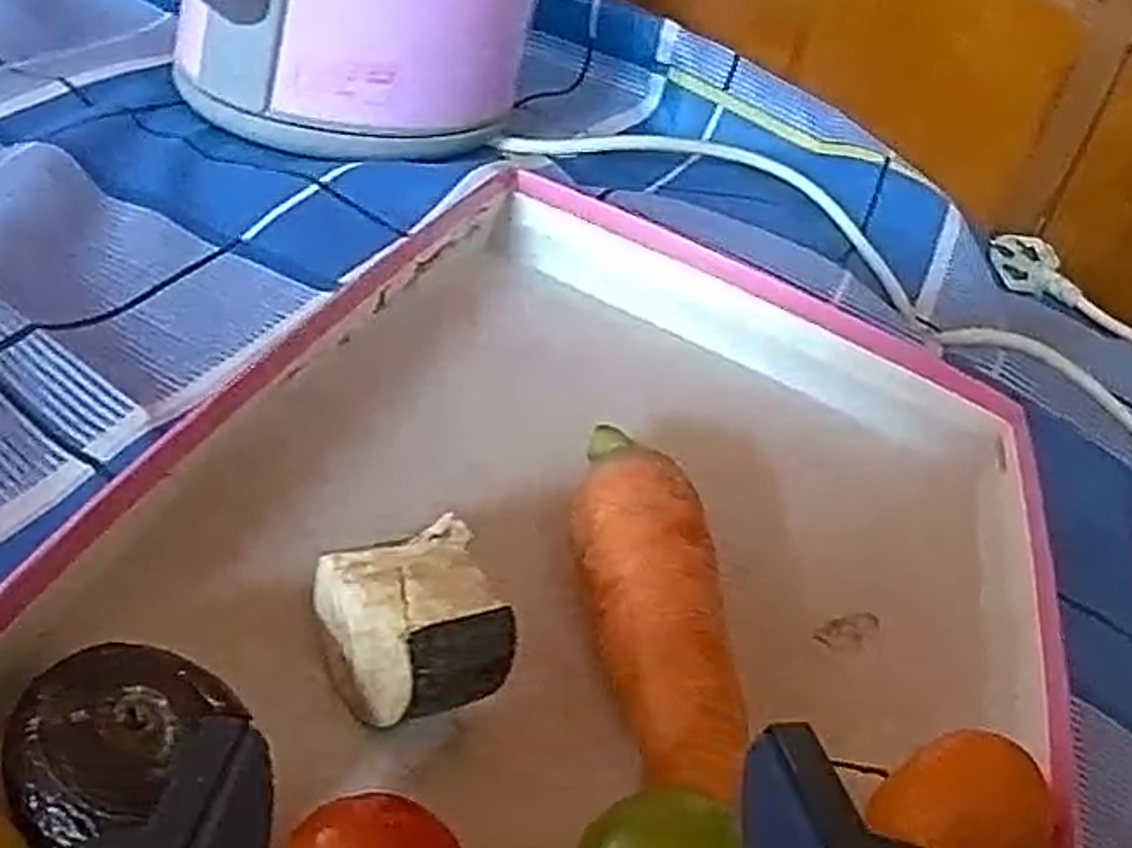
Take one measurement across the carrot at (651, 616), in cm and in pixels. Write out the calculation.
True span ~ 2.6 cm
Edges: (594, 630), (722, 600)
Apparent span = sqrt((722 - 594)**2 + (630 - 600)**2) = 131 px
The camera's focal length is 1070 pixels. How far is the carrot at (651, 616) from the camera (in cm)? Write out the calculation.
Distance = focal length * true span / apparent span = 1070 * 2.6 / 131 = 21.2 cm
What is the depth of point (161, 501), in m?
0.190
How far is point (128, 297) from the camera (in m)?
0.280
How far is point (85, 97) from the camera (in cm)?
37.5
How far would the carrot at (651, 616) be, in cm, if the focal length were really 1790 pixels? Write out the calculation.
Distance = focal length * true span / apparent span = 1790 * 2.6 / 131 = 35.5 cm
